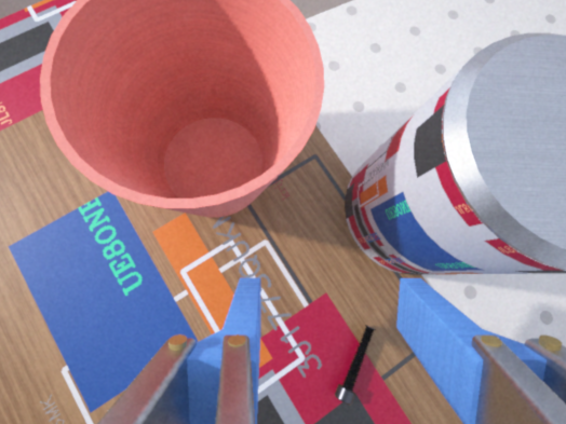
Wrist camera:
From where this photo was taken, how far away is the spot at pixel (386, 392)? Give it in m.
0.185 m

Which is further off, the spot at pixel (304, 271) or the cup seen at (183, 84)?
The spot at pixel (304, 271)

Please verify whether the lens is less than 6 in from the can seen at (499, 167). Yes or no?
Yes

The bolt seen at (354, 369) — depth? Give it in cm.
17.9 cm

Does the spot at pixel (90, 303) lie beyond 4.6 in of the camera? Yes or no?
Yes

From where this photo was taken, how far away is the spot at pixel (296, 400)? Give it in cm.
17.9 cm

